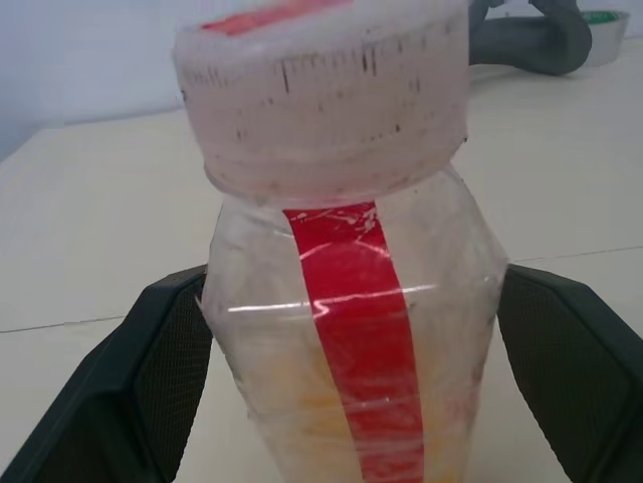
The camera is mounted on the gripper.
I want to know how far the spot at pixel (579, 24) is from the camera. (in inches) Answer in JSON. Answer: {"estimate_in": 15.9}
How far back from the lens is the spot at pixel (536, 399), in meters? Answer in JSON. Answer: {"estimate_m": 0.077}
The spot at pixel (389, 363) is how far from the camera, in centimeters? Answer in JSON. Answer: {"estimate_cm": 6.8}
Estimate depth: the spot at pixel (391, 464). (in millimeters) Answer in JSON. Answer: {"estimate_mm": 85}
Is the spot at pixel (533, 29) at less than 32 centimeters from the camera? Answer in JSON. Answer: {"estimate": false}
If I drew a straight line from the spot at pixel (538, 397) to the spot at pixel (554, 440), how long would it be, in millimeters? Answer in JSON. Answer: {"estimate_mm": 8}
